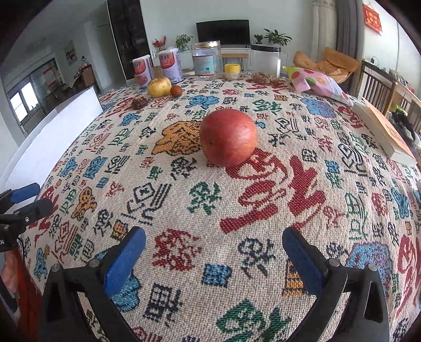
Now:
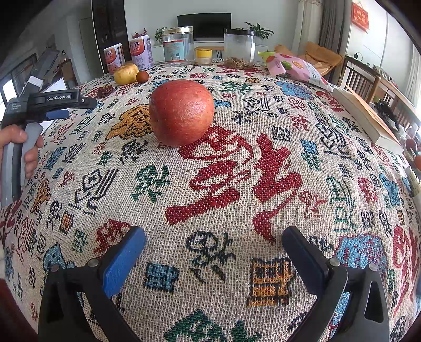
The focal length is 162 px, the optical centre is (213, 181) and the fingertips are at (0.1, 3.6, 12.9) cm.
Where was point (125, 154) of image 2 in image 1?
[176, 170]
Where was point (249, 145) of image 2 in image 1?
[284, 167]
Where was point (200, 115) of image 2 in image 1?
[248, 143]
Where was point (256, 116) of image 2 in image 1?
[289, 139]
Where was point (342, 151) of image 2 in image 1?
[360, 169]
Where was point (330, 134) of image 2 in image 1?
[350, 154]
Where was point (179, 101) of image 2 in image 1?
[232, 132]
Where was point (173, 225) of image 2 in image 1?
[227, 234]
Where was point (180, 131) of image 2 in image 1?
[232, 156]
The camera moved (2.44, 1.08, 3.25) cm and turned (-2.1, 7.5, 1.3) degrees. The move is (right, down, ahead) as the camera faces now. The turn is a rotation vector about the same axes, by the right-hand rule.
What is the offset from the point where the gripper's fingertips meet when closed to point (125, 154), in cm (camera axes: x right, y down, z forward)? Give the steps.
Match in image 1: (176, 170)
Lens distortion: too large to triangulate
Depth ~ 16.0 cm
Right of the camera ~ -9.7 cm
Down from the camera ~ -2.9 cm
Offset = (right, down, depth) - fingertips = (-9.7, -2.9, 16.0) - (0.1, 3.6, 12.9) = (-9.8, -6.5, 3.1) cm
Between the fingers? no
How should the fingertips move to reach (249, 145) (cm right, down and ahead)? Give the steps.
Match in image 1: (284, 167)
Lens distortion: small
With the camera's turn undone = (284, 167) rotated by (2.1, -7.5, -1.3) degrees = (260, 160)
Parallax in y = 160 - 145 = 15 px
Pixels from centre = 160 - 181 = -21 px
Depth = (focal length * move down - pixels from centre * move ahead) / parallax = (162 * 1.08 - (-21) * 3.25) / 15 = (174.96 - (-68.25)) / 15 = 243.21 / 15 = 16.2 cm
Right of the camera ~ 3.8 cm
Down from the camera ~ -3.6 cm
Offset = (right, down, depth) - fingertips = (3.8, -3.6, 16.2) - (0.1, 3.6, 12.9) = (3.7, -7.2, 3.3) cm
Between the fingers? no
